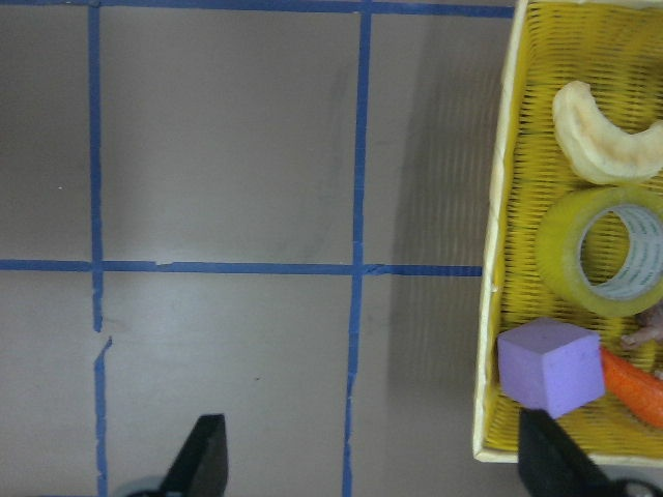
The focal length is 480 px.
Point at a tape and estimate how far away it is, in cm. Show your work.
Location: (634, 289)
Edge pixels: (599, 187), (599, 314)
Span in pixels = 314 - 187 = 127 px
True span ≈ 10.7 cm
Distance = focal length × true span / span in pixels = 480 × 10.7 / 127 = 40.4 cm
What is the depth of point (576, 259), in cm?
40.3
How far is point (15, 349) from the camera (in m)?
0.46
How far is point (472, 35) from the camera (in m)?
0.43
